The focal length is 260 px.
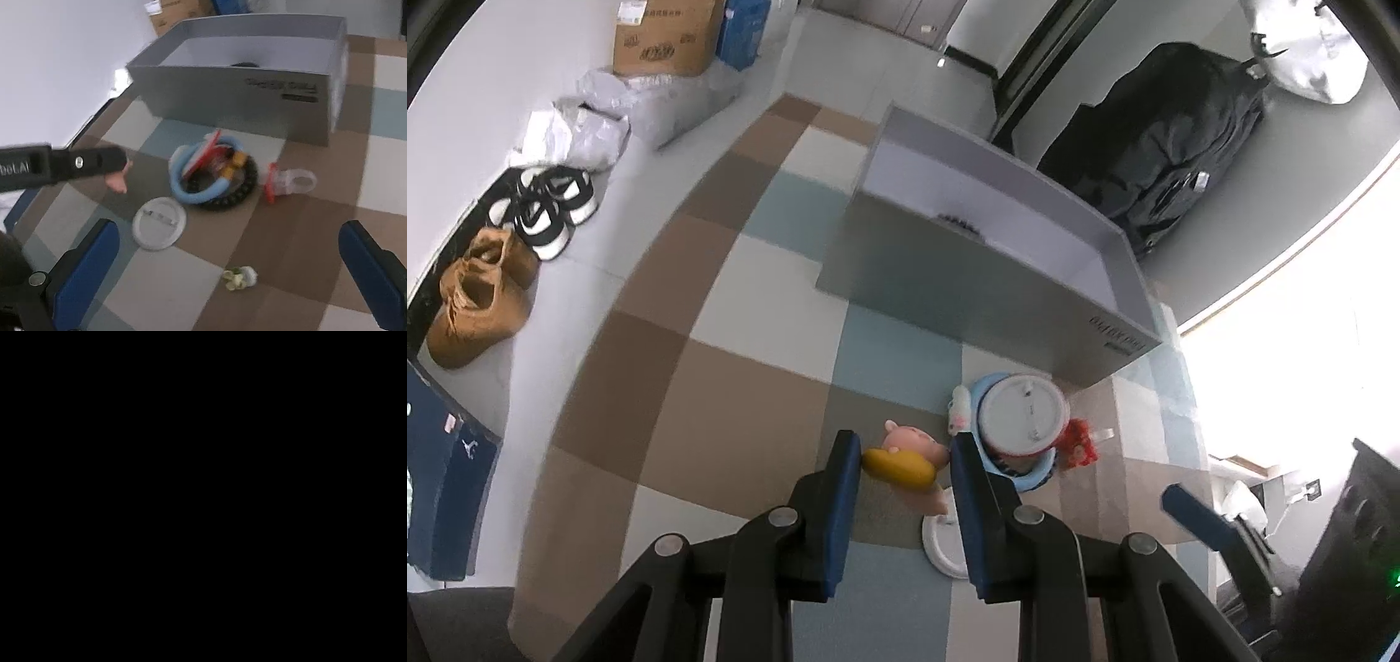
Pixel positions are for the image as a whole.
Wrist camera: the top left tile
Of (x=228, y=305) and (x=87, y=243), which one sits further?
(x=228, y=305)

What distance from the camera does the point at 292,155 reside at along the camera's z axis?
0.596 ft

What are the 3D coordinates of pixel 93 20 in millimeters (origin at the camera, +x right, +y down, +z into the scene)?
(-474, -585, 900)

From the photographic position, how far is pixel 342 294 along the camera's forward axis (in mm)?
113

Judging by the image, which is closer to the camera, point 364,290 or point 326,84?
point 364,290

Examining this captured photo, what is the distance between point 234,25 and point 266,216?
0.620ft

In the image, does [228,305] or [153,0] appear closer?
[228,305]

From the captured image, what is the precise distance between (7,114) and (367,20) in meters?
1.66

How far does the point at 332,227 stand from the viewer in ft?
0.45

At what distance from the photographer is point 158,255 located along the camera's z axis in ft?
0.55

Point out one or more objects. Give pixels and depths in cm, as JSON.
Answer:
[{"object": "small pale green trinket", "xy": [239, 278], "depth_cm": 13.2}, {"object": "open grey box", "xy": [240, 88], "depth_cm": 17.4}, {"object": "white badge", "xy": [159, 223], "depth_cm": 18.1}]

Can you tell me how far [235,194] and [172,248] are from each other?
0.06 m

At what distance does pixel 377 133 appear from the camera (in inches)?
6.42

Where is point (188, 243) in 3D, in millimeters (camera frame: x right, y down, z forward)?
(-11, 51, 166)

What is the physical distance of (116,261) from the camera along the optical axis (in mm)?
173

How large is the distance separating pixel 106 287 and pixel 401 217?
198 mm

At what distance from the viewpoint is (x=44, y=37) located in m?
0.77

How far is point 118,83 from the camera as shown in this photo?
1066mm
